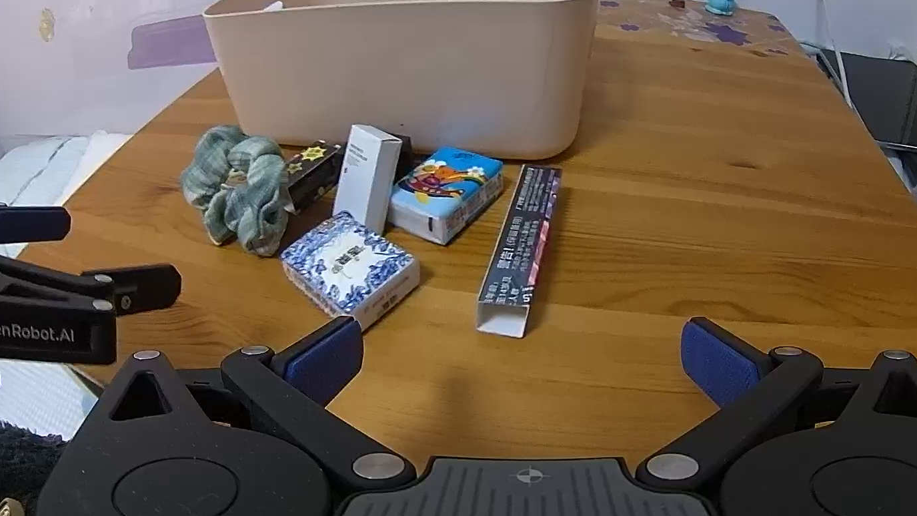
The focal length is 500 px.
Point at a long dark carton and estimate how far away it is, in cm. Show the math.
Location: (523, 245)
Edges: (495, 244), (542, 256)
Size in the image = sqrt((542 - 495)^2 + (256 - 244)^2) = 49 px
True size: about 2.5 cm
Depth = focal length * true size / size in the image = 500 * 2.5 / 49 = 25.5 cm
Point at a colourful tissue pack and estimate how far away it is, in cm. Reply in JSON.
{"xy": [446, 195], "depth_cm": 28.5}
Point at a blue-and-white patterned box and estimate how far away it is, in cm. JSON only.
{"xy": [351, 264], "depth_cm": 24.0}
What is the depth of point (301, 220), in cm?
30.3
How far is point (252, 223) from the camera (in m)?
0.254
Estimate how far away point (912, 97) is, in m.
0.564
